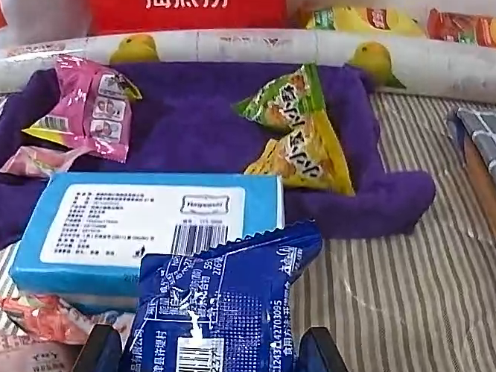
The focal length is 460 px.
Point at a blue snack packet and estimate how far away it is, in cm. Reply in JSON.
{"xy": [215, 332], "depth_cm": 11.1}
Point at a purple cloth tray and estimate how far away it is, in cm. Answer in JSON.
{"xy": [194, 145], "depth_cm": 40.7}
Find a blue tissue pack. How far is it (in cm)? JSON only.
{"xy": [142, 228], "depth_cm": 26.0}
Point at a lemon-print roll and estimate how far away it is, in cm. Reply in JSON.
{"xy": [240, 48], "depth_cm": 44.7}
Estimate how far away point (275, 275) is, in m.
0.115
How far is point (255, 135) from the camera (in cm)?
41.3
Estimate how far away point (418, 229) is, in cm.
33.1
